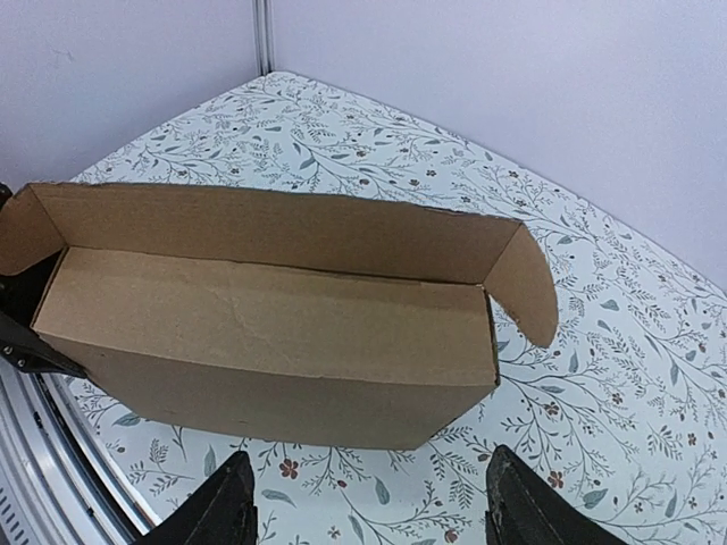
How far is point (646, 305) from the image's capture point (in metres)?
0.44

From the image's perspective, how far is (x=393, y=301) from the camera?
8.08 inches

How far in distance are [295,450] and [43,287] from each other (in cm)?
24.5

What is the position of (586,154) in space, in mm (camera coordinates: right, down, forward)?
(354, -184, 532)

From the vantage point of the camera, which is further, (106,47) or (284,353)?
(106,47)

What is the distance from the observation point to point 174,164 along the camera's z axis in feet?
1.90

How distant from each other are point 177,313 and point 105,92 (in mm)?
647

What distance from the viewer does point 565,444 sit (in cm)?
32.6

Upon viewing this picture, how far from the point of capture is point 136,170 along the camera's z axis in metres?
0.57

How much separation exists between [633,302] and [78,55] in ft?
3.17

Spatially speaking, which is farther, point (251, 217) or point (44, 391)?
point (44, 391)

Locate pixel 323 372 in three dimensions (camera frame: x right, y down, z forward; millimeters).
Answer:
(-20, 49, 178)

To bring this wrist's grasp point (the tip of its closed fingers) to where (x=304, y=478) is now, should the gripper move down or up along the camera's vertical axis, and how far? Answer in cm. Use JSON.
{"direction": "down", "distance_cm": 12.9}

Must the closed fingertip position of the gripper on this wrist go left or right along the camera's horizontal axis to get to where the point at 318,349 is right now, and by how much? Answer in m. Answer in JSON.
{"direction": "left", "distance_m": 0.024}

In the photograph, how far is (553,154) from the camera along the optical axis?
57.2 cm

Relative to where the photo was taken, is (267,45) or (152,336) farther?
(267,45)

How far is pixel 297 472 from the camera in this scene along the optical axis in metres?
0.30

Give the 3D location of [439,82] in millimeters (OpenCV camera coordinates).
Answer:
(131, -334, 626)

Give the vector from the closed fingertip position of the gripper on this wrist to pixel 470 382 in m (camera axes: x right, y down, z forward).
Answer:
(0.051, 0.003, 0.090)

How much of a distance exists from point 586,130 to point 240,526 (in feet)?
2.09

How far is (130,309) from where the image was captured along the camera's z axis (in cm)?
18.5

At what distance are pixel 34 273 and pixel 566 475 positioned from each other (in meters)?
0.47

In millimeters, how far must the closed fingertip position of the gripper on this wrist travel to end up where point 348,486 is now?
248

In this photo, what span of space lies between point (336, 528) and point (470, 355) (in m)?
0.21

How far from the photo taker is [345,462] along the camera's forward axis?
31.4 cm

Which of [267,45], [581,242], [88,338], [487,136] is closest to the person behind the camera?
[88,338]

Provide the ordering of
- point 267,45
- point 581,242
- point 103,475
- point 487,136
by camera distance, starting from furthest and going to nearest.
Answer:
point 267,45 > point 487,136 > point 581,242 > point 103,475
